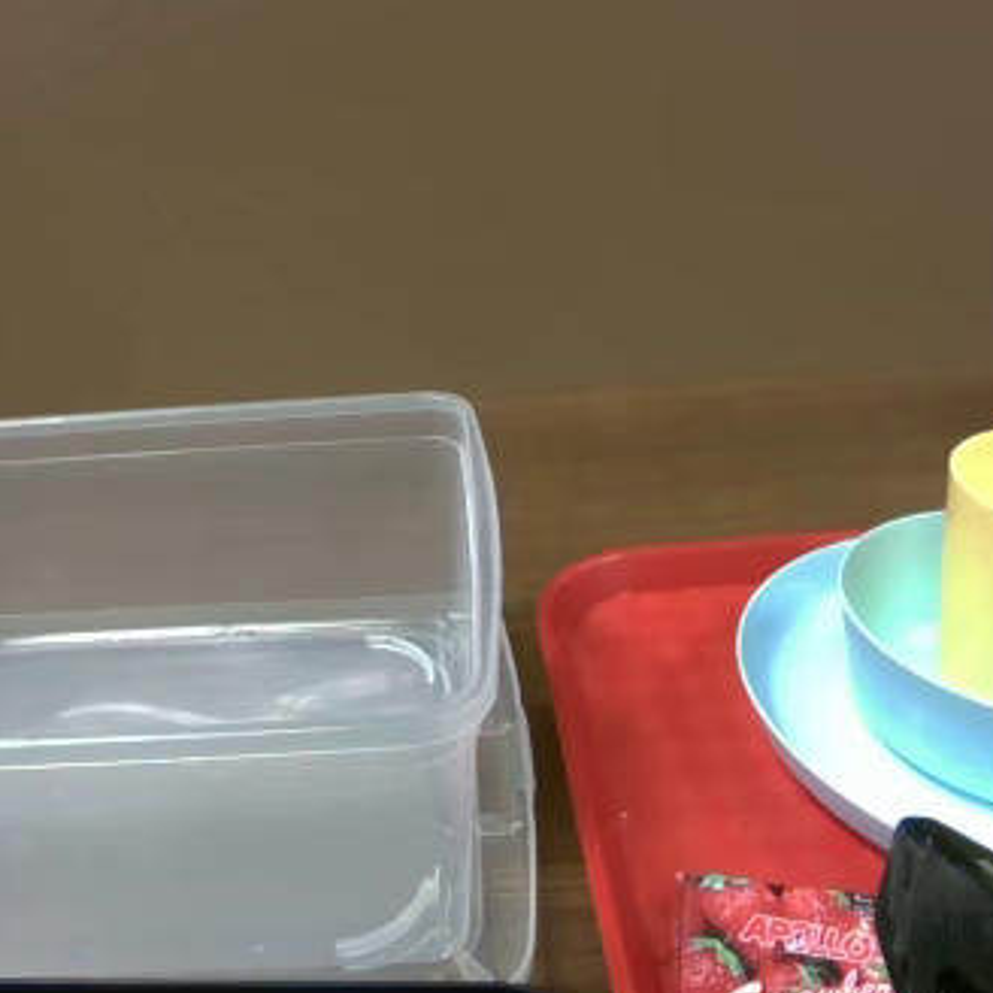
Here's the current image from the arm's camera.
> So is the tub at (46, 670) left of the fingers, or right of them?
left
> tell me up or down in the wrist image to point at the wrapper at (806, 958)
down
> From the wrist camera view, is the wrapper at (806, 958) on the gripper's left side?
No
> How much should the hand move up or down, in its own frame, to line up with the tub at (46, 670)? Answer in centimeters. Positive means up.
-15.8
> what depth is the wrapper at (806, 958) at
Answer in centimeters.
26.0
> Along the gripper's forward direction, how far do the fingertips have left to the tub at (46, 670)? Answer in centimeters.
26.0
